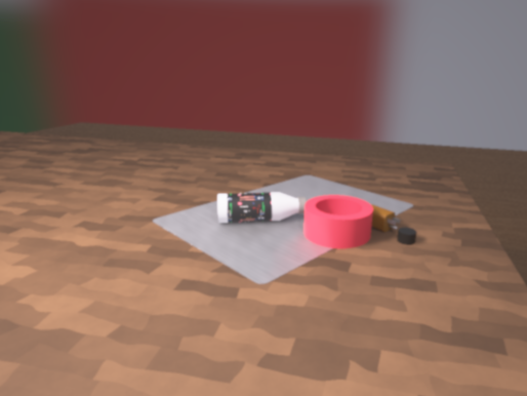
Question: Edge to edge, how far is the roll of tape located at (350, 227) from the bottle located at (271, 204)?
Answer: Approximately 0.6 in.

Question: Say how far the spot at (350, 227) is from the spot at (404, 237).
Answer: Approximately 3.7 in.

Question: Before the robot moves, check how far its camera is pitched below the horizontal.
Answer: Approximately 20 degrees.

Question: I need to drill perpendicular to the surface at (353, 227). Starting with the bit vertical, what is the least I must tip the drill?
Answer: Approximately 90 degrees.

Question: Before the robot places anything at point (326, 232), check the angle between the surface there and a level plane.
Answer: Approximately 90 degrees.

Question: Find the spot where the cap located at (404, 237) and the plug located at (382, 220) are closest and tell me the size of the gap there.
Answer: Approximately 0.4 in.

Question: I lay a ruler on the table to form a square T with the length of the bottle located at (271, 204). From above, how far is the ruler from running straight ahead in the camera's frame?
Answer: Approximately 4 degrees.

